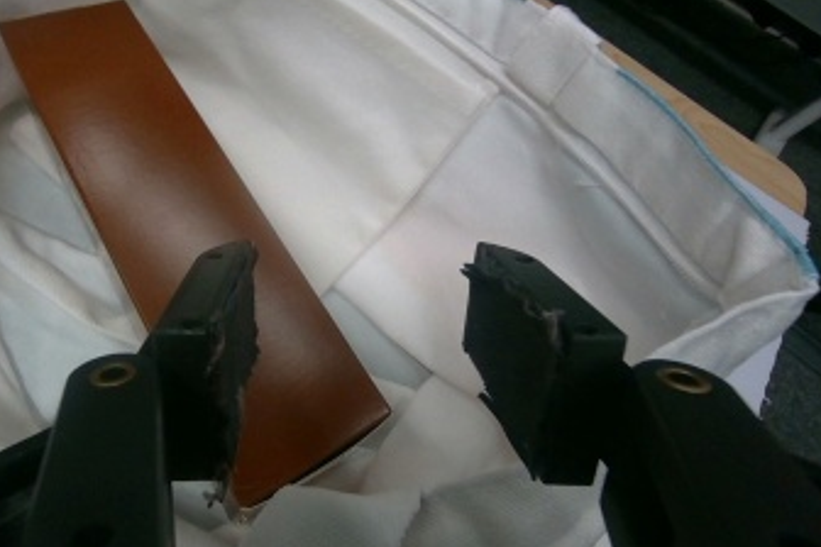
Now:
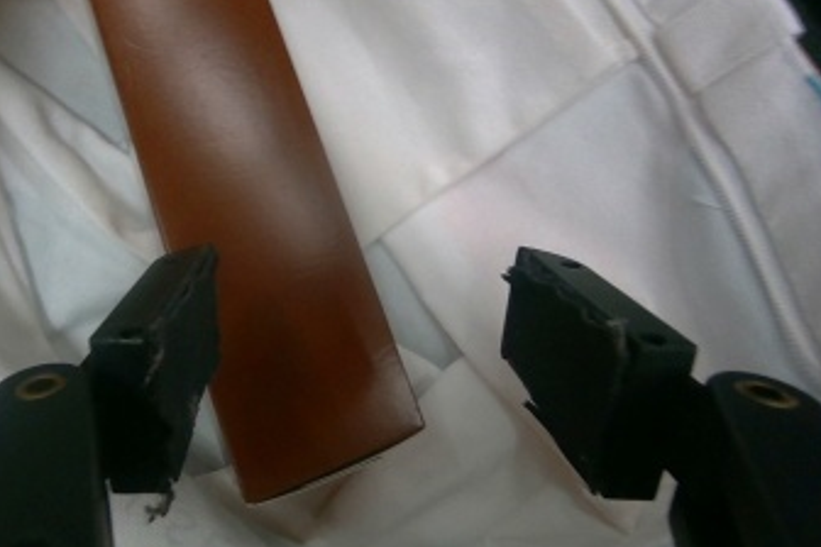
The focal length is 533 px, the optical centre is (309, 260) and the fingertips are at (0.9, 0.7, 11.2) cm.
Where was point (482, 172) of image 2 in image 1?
[408, 211]
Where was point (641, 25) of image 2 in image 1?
[493, 66]
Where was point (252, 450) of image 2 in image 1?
[246, 458]
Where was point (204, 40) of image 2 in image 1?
[142, 138]
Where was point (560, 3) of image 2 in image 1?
[427, 63]
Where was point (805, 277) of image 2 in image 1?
[671, 217]
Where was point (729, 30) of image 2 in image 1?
[553, 53]
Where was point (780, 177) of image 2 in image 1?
[628, 147]
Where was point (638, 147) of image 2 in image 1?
[526, 159]
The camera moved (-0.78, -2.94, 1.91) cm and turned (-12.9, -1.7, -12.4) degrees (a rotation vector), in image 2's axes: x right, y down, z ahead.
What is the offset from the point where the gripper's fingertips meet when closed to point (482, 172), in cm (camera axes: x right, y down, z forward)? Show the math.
In image 1: (408, 211)
Lens distortion: small
With the camera's turn undone = (408, 211) rotated by (12.9, 1.7, 12.4) degrees = (451, 111)
Shift in y = 111 − 172 = -61 px
Pixels from centre = 111 − 260 = -149 px
Depth = (focal length × move down − pixels from centre × move ahead) / shift = (533 × (-2.94) − (-149) × 1.91) / (-61) = (-1567.02 − (-284.59)) / (-61) = -1282.43 / (-61) = 21.0 cm
Right of the camera = (x − centre x) × depth / focal length = (482 − 309) × 21.0 / 533 = 6.8 cm
Down from the camera = (y − centre y) × depth / focal length = (172 − 260) × 21.0 / 533 = -3.5 cm
From the fingertips = (right, down, depth) − fingertips = (6.8, -3.5, 21.0) − (0.9, 0.7, 11.2) = (5.9, -4.2, 9.8) cm
Is that point where the fingertips would close? no
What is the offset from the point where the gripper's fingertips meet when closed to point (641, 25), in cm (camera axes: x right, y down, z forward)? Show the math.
In image 1: (493, 66)
Lens distortion: small
With the camera's turn undone = (493, 66) rotated by (12.9, 1.7, 12.4) degrees = (588, -33)
Shift in y = -33 − 25 = -58 px
Pixels from centre = -33 − 260 = -293 px
Depth = (focal length × move down − pixels from centre × move ahead) / shift = (533 × (-2.94) − (-293) × 1.91) / (-58) = (-1567.02 − (-559.63)) / (-58) = -1007.39 / (-58) = 17.4 cm
Right of the camera ≈ 11.0 cm
Down from the camera ≈ -7.8 cm
From the fingertips = (right, down, depth) − fingertips = (11.0, -7.8, 17.4) − (0.9, 0.7, 11.2) = (10.1, -8.5, 6.2) cm
Is that point where the fingertips would close? no
